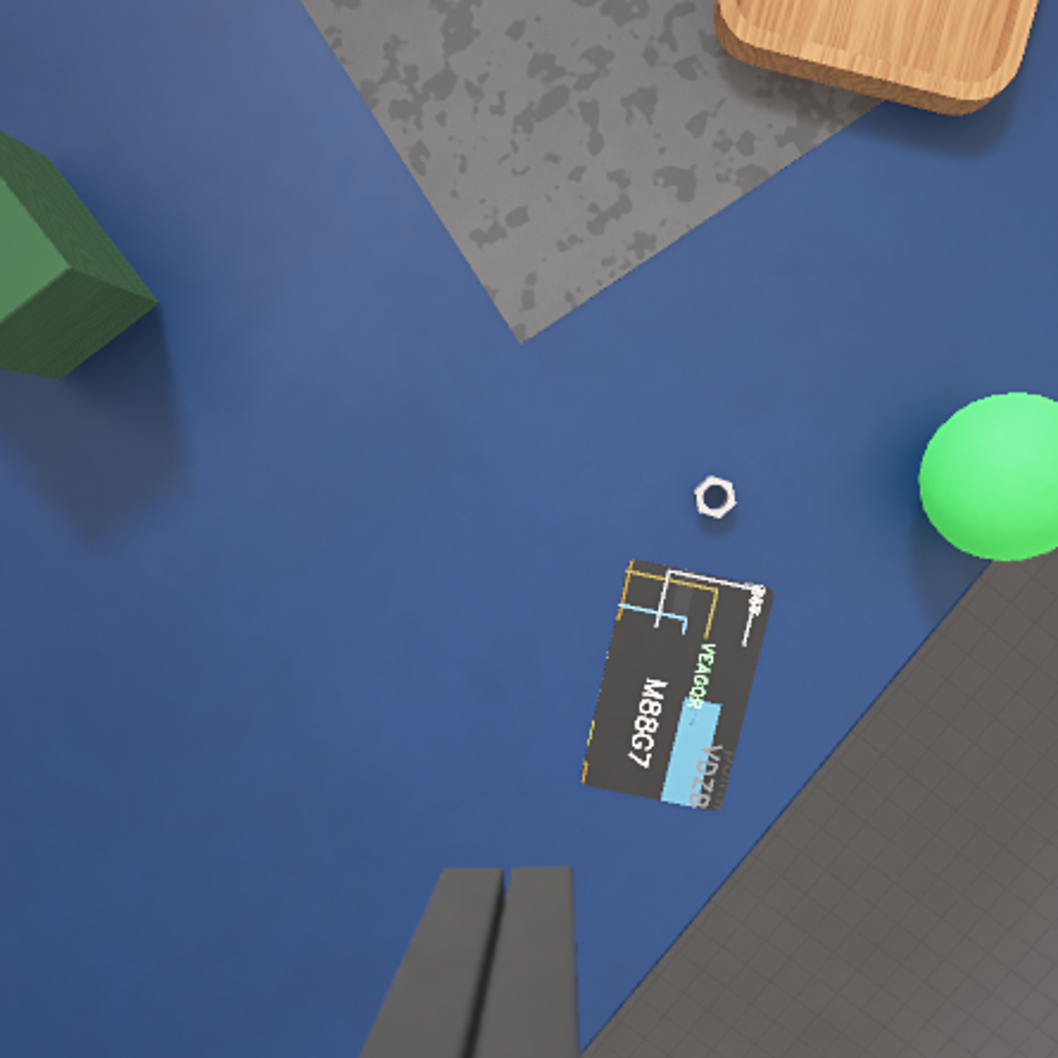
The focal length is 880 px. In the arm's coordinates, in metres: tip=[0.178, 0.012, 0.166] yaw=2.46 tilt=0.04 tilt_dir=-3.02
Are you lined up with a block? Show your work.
Block: at (15, 253)
Spot straight below the gripper: (553, 618)
Error right in the picture ~ -0.147 m
Error up in the picture ~ 0.116 m
Picture right, in the arm's axes = (cos(yaw), sin(yaw)) = (cos(2.46), sin(2.46)) = (-0.777, 0.630)
Picture up, in the arm's axes = (-sin(yaw), cos(yaw)) = (-0.630, -0.777)
Move = error right * picture right + error up * picture up = -0.147 * (-0.777, 0.630) + 0.116 * (-0.630, -0.777) = (0.041, -0.183) m
Goal = tip + move = (0.178, 0.012) + (0.041, -0.183) = (0.219, -0.171) m
Distance to move = sqrt(0.041**2 + (-0.183)**2) = 0.188 m
Lined up (within 0.02 m)? 0.188 >= 0.02, so no
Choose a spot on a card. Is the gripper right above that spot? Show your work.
Card: at (676, 685)
Spot straight below the gripper: (553, 618)
Error right in the picture ~ 0.044 m
Error up in the picture ~ -0.026 m
Picture right, in the arm's axes = (cos(yaw), sin(yaw)) = (cos(2.46), sin(2.46)) = (-0.777, 0.630)
Picture up, in the arm's axes = (-sin(yaw), cos(yaw)) = (-0.630, -0.777)
Move = error right * picture right + error up * picture up = 0.044 * (-0.777, 0.630) + (-0.026) * (-0.630, -0.777) = (-0.018, 0.048) m
Goal = tip + move = (0.178, 0.012) + (-0.018, 0.048) = (0.160, 0.060) m
Distance to move = sqrt((-0.018)**2 + 0.048**2) = 0.051 m
Lined up (within 0.02 m)? 0.051 >= 0.02, so no
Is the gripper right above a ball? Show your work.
Ball: at (1011, 476)
Spot straight below the gripper: (553, 618)
Error right in the picture ~ 0.138 m
Error up in the picture ~ 0.049 m
Picture right, in the arm's axes = (cos(yaw), sin(yaw)) = (cos(2.46), sin(2.46)) = (-0.777, 0.630)
Picture up, in the arm's axes = (-sin(yaw), cos(yaw)) = (-0.630, -0.777)
Move = error right * picture right + error up * picture up = 0.138 * (-0.777, 0.630) + 0.049 * (-0.630, -0.777) = (-0.138, 0.049) m
Goal = tip + move = (0.178, 0.012) + (-0.138, 0.049) = (0.040, 0.061) m
Distance to move = sqrt((-0.138)**2 + 0.049**2) = 0.146 m
Lined up (within 0.02 m)? 0.146 >= 0.02, so no
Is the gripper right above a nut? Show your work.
Nut: at (700, 498)
Spot straight below the gripper: (553, 618)
Error right in the picture ~ 0.051 m
Error up in the picture ~ 0.043 m
Picture right, in the arm's axes = (cos(yaw), sin(yaw)) = (cos(2.46), sin(2.46)) = (-0.777, 0.630)
Picture up, in the arm's axes = (-sin(yaw), cos(yaw)) = (-0.630, -0.777)
Move = error right * picture right + error up * picture up = 0.051 * (-0.777, 0.630) + 0.043 * (-0.630, -0.777) = (-0.067, -0.001) m
Goal = tip + move = (0.178, 0.012) + (-0.067, -0.001) = (0.111, 0.011) m
Distance to move = sqrt((-0.067)**2 + (-0.001)**2) = 0.067 m
Lined up (within 0.02 m)? 0.067 >= 0.02, so no
